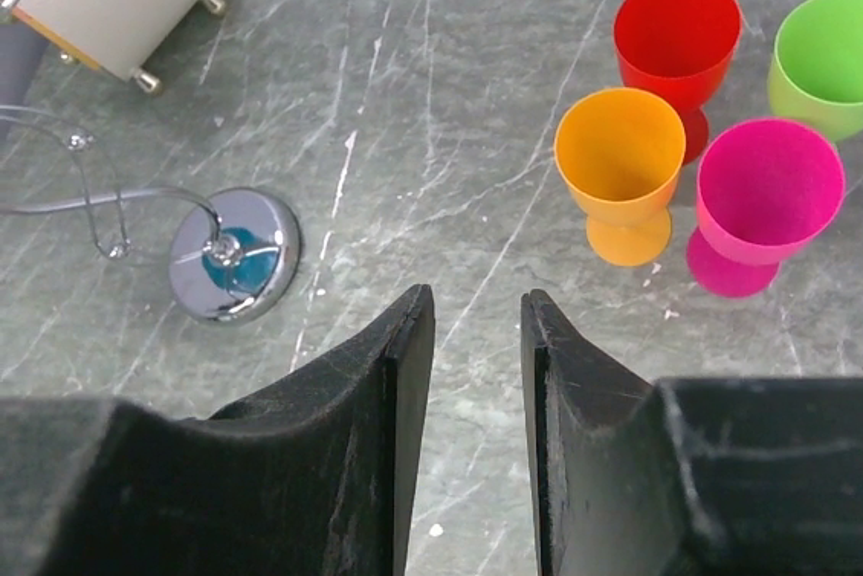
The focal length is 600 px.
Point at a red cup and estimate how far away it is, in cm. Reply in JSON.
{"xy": [677, 26], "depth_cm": 44.9}
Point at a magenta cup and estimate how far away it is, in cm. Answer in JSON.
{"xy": [772, 176], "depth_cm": 40.9}
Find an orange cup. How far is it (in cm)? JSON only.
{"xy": [619, 148], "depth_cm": 44.8}
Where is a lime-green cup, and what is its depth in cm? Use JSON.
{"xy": [846, 46], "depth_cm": 41.6}
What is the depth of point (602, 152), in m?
0.445
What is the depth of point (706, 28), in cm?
43.9
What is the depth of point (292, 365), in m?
0.573
